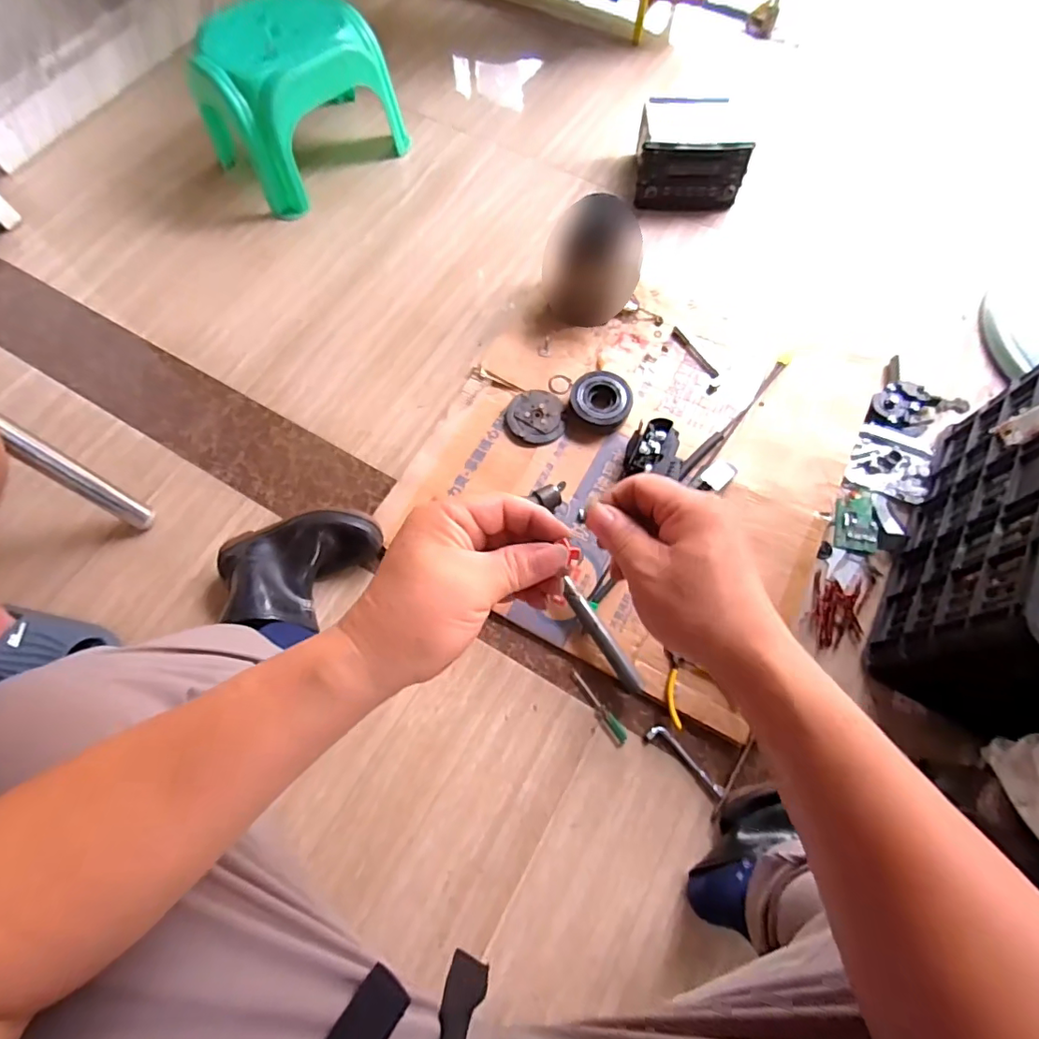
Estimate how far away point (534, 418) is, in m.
0.892
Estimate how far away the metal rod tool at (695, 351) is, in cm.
95.0
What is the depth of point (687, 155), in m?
1.000
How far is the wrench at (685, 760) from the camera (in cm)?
71.4
